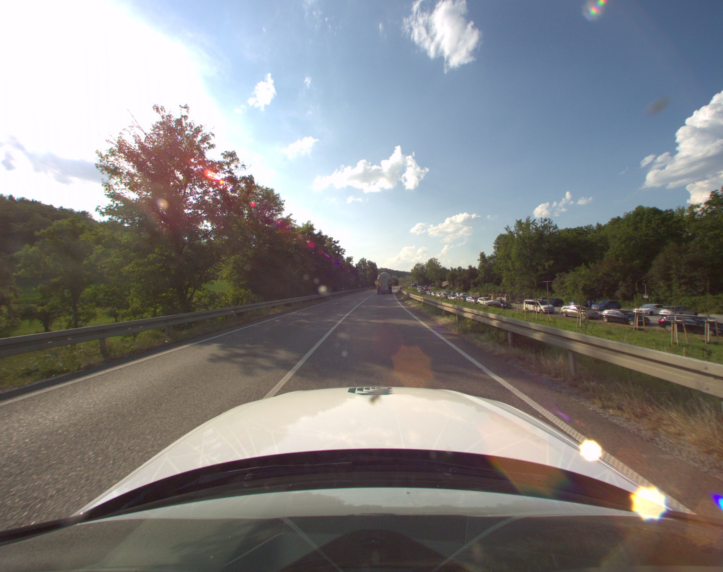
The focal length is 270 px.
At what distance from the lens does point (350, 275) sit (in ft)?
194

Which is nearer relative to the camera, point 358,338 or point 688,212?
point 358,338

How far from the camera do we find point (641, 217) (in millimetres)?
49821

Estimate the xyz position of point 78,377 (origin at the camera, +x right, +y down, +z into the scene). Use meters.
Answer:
(-5.11, 1.63, 4.79)

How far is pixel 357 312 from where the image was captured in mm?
16291

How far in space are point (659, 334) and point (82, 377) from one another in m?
38.5

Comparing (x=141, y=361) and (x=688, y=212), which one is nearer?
(x=141, y=361)

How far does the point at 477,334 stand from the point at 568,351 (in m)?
3.28

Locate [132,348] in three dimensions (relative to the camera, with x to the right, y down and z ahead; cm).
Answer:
(-571, 154, 659)

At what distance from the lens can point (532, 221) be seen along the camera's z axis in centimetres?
6598

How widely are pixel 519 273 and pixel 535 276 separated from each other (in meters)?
4.94

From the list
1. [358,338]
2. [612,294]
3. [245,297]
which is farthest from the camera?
[612,294]

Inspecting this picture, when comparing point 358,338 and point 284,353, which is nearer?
point 284,353

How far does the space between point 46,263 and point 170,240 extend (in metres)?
41.5

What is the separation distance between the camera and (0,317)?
40000 millimetres

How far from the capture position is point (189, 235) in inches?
612

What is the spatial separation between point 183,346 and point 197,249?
1104cm

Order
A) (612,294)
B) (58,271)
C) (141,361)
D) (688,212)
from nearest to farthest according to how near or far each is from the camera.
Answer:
(141,361) → (58,271) → (612,294) → (688,212)

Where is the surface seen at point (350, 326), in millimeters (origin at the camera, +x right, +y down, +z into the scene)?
(-643, 1626, 10687)

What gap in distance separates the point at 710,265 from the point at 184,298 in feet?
217

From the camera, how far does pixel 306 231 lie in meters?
34.9

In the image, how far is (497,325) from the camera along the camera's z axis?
692 centimetres

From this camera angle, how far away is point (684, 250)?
1661 inches
